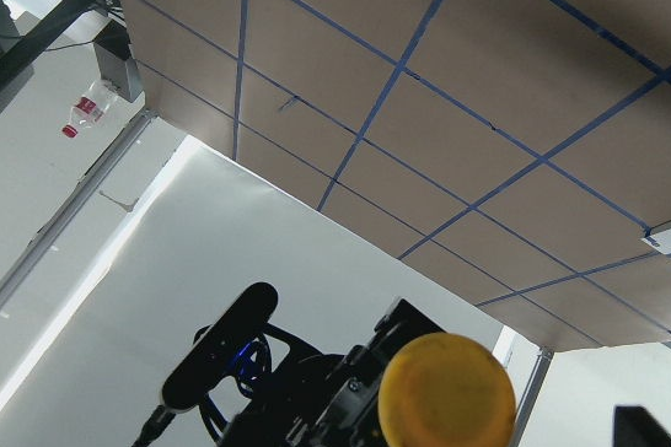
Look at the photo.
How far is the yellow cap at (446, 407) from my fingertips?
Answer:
About 0.005 meters
